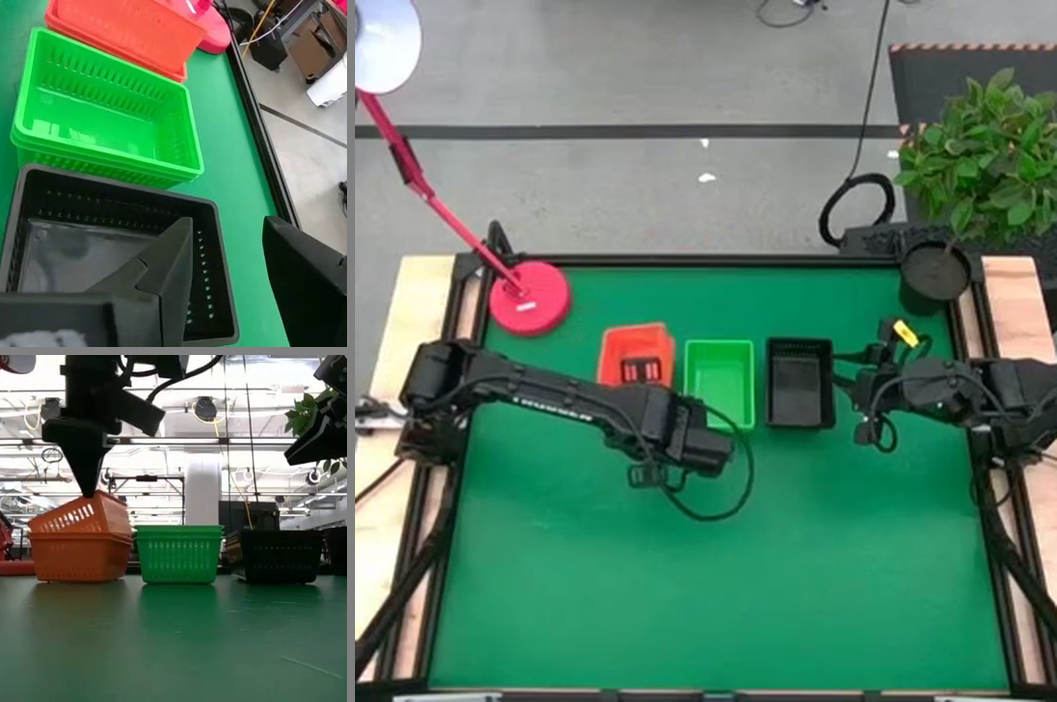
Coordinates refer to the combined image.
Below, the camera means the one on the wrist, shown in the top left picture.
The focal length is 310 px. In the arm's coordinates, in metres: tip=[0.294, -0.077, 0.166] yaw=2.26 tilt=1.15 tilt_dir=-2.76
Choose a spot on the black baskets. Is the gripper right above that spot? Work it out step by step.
Black baskets: at (95, 260)
Going straight down, the gripper lands at: (75, 329)
Error right in the image ≈ 0.000 m
Error up in the image ≈ 0.049 m
Image right, in the arm's axes = (cos(yaw), sin(yaw)) = (cos(2.26), sin(2.26)) = (-0.636, 0.772)
Image up, in the arm's axes = (-sin(yaw), cos(yaw)) = (-0.772, -0.636)
Move = error right × image right + error up × image up = 0.000 × (-0.636, 0.772) + 0.049 × (-0.772, -0.636) = (-0.038, -0.031) m
Goal = tip + move = (0.294, -0.077) + (-0.038, -0.031) = (0.256, -0.108) m
Length of the move = √((-0.038)² + (-0.031)²) = 0.049 m
Lined up (within 0.02 m)? 0.049 ≥ 0.02, so no
